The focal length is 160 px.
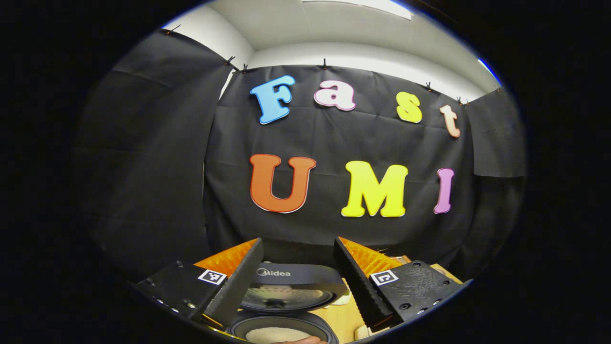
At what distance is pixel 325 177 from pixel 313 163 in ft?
0.279

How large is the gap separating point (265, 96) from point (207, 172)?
544 mm

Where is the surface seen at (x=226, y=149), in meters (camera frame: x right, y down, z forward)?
(-0.379, -0.130, 0.667)

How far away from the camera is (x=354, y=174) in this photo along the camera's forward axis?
2.074ft

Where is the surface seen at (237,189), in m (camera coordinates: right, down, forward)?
(-0.311, 0.084, 0.654)

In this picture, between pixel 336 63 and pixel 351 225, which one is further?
pixel 336 63

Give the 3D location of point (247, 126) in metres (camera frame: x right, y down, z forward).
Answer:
(-0.288, -0.267, 0.703)

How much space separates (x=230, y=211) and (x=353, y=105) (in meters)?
0.841

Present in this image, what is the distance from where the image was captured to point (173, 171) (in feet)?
1.607

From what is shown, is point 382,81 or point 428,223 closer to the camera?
point 428,223

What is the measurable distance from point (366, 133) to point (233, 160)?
64.1 centimetres

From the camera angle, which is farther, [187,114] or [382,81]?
[382,81]

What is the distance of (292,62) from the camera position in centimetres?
74.1

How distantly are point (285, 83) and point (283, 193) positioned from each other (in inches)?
26.52

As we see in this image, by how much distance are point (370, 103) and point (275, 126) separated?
506 millimetres

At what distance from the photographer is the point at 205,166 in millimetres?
656

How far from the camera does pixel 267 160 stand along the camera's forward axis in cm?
66.5

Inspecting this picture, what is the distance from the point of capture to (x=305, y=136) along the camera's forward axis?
2.201 ft

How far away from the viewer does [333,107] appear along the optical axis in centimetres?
68.0

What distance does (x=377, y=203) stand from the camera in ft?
2.005

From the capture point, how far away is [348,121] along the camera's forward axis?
2.168ft
